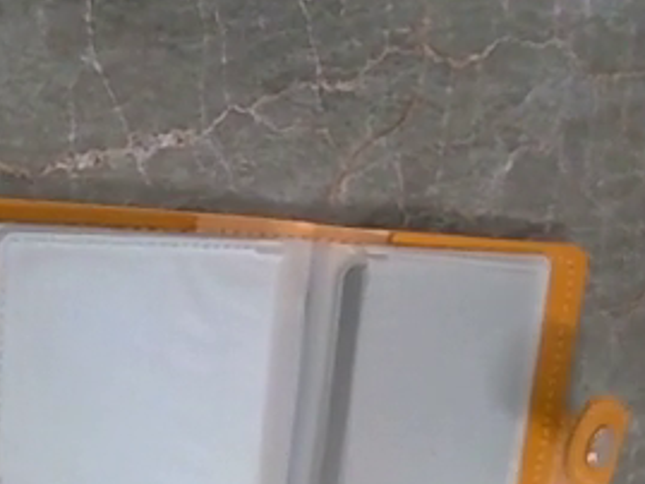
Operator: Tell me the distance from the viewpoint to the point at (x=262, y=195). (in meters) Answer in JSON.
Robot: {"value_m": 0.184}
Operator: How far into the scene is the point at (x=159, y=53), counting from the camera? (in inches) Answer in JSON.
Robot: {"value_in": 6.7}
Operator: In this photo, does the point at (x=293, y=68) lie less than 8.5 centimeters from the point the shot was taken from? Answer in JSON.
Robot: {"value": false}
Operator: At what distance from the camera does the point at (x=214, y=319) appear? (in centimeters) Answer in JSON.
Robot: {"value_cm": 16.8}
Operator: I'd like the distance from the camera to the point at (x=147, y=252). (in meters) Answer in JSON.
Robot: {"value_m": 0.159}
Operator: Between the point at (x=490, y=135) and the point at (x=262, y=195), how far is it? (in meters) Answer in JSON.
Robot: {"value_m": 0.059}
